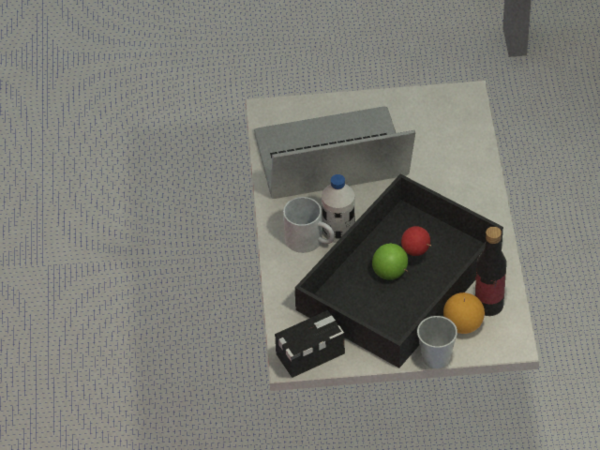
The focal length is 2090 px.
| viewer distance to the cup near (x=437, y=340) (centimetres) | 423 |
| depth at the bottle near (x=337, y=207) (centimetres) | 435 |
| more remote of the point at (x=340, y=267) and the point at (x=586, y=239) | point at (x=586, y=239) |
